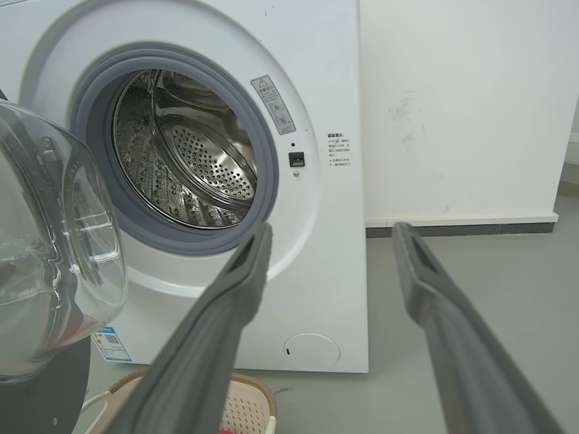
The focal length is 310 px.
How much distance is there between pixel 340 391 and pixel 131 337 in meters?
0.462

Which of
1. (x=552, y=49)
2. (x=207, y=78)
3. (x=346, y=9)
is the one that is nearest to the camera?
(x=346, y=9)

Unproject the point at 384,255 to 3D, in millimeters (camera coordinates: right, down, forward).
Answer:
(327, 132, 1037)

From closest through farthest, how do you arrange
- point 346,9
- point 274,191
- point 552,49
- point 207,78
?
point 346,9
point 207,78
point 274,191
point 552,49

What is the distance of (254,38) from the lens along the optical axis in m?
0.393

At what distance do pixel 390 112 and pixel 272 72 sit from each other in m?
0.642

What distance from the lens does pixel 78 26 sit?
0.445 metres

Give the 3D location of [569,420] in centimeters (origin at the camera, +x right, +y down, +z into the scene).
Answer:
(50.2, 37.0, 47.9)

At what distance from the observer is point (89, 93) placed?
1.605 feet

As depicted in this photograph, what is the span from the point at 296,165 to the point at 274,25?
182 mm

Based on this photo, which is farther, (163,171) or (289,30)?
(163,171)

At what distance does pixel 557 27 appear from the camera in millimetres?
739

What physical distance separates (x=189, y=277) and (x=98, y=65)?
37.0cm

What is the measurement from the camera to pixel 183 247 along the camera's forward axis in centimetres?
58.3

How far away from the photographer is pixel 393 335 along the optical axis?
2.419ft

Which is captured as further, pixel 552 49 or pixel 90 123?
pixel 552 49

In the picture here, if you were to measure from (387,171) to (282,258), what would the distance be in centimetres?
63.7

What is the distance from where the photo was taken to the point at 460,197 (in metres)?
1.004

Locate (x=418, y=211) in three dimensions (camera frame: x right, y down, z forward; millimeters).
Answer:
(461, -20, 1058)

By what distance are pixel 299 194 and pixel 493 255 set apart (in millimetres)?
814

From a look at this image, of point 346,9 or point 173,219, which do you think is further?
point 173,219

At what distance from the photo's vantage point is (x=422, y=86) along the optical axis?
887 millimetres

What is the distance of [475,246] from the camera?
1.001 meters
